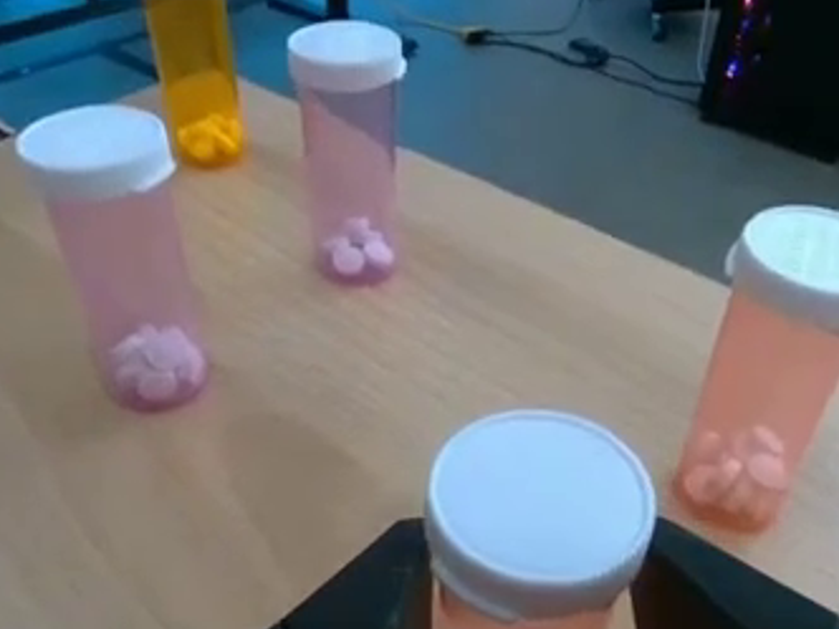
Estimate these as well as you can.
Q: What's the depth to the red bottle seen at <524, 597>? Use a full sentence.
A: The red bottle seen at <524, 597> lies at roughly 8.9 cm from the camera.
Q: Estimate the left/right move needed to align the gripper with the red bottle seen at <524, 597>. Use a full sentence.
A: The side offset from the fingertips to the red bottle seen at <524, 597> works out to 0.4 cm left.
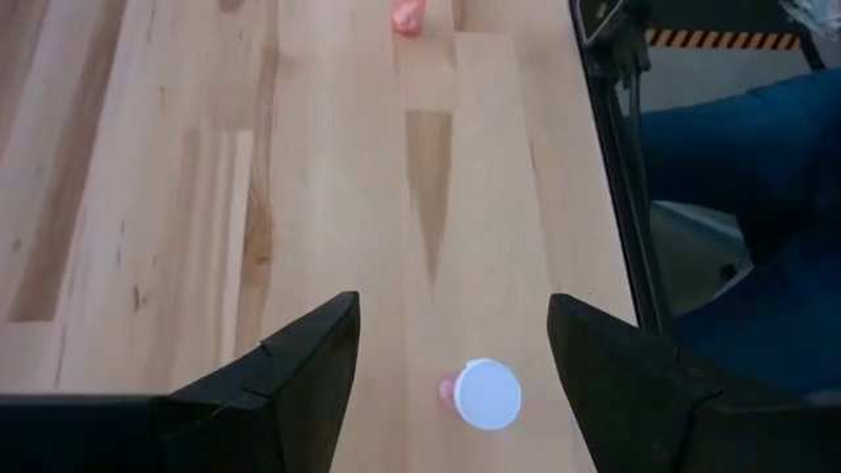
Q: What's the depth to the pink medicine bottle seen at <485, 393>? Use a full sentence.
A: The pink medicine bottle seen at <485, 393> lies at roughly 17.8 cm from the camera.
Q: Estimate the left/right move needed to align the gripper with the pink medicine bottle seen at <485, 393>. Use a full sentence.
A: The side offset from the fingertips to the pink medicine bottle seen at <485, 393> works out to 1.6 cm right.
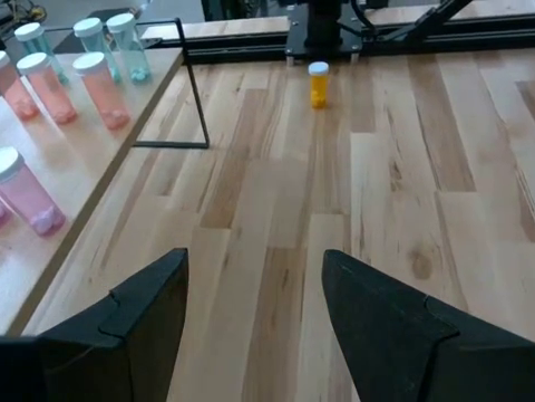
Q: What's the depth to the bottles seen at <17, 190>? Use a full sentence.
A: The bottles seen at <17, 190> lies at roughly 21.8 cm from the camera.
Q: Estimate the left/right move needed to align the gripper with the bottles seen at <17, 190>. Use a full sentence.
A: The side offset from the fingertips to the bottles seen at <17, 190> works out to 14.0 cm left.
